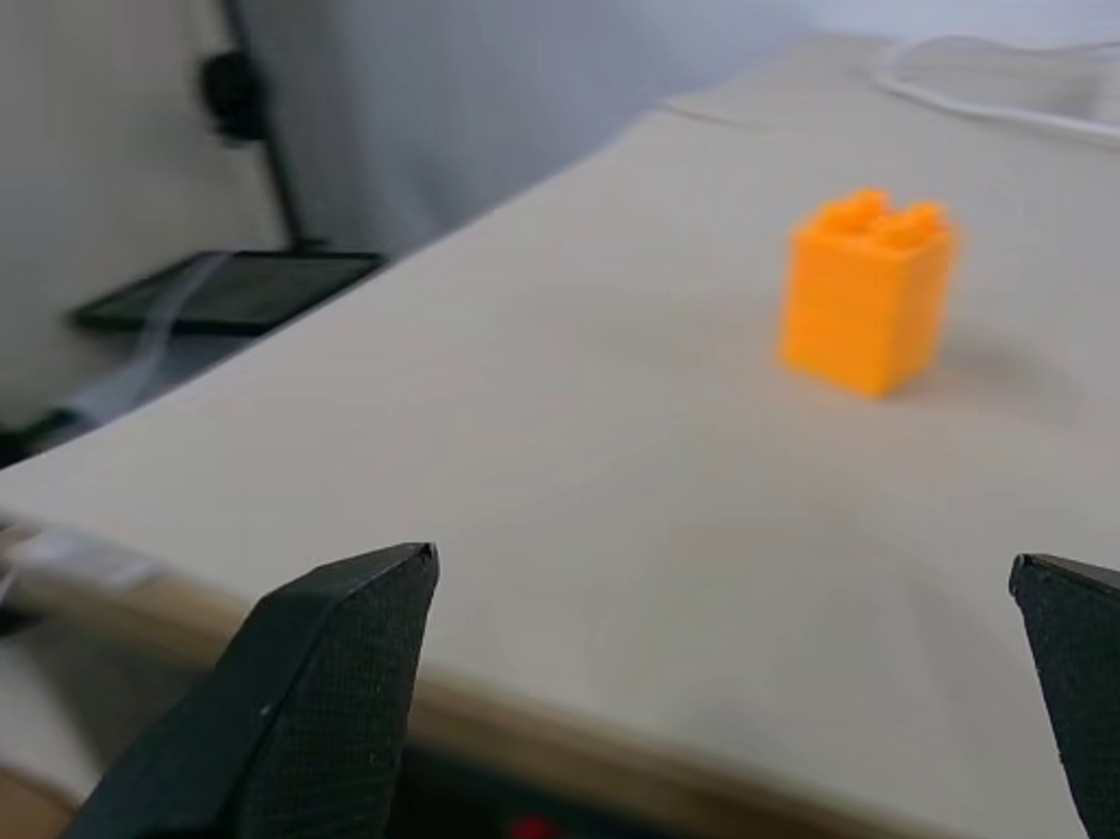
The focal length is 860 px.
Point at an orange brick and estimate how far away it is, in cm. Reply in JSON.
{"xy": [866, 288], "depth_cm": 22.2}
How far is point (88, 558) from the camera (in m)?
0.20
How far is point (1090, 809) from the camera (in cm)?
8.7
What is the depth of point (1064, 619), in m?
0.09
